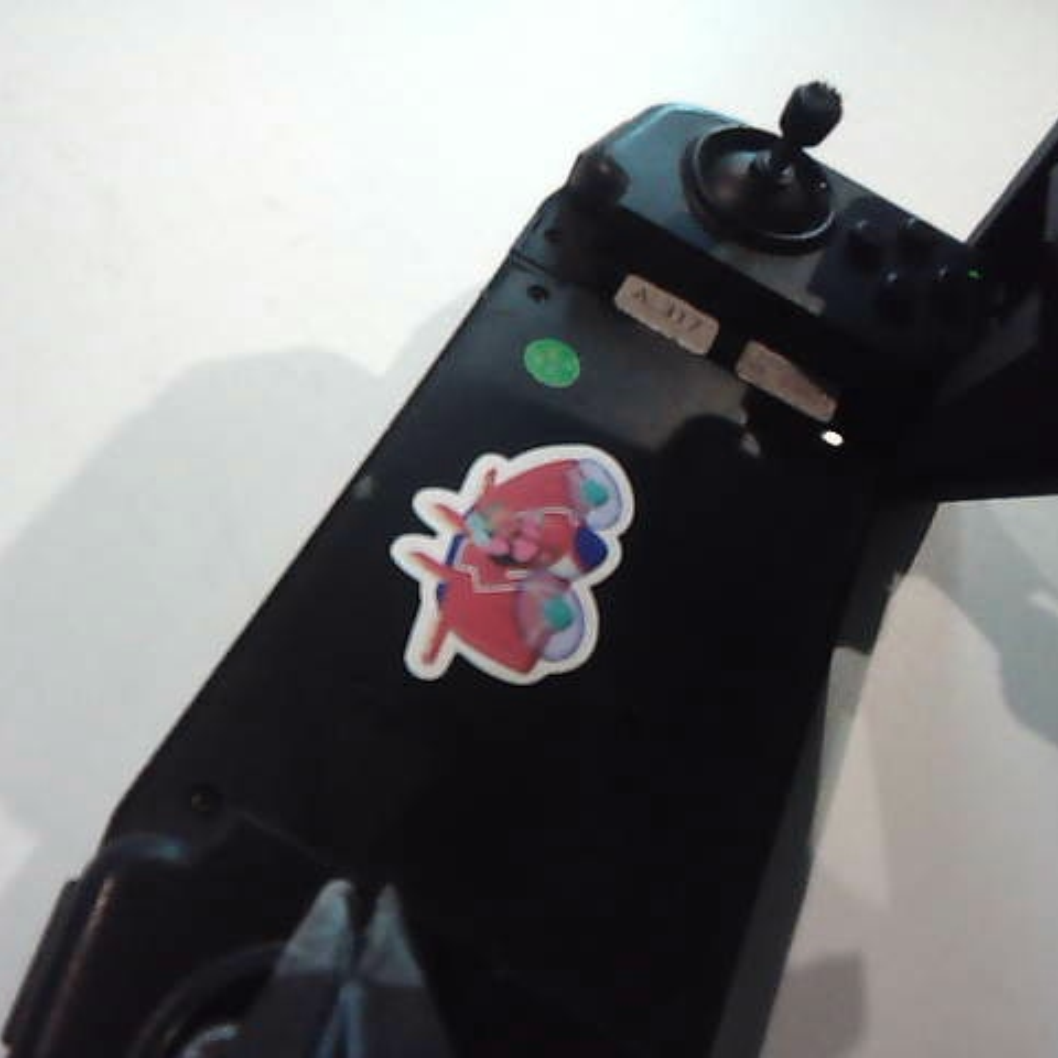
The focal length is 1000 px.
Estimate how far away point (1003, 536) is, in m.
0.226
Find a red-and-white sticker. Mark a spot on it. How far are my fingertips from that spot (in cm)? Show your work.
Where the fingertips would meet: pixel (359, 933), depth ≈ 9.5 cm
Red-and-white sticker: pixel (514, 556), depth ≈ 15.2 cm
Ahead = object depth − fingertip depth = 15.2 − 9.5 = 5.7 cm
Right of the fingertips ≈ 1.8 cm
Down from the fingertips ≈ -3.4 cm
Straight-line distance = √(ahead² + right² + down²) = √(5.7² + 1.8² + (-3.4)²) = 6.9 cm
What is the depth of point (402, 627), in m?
0.143
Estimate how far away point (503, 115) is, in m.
0.240
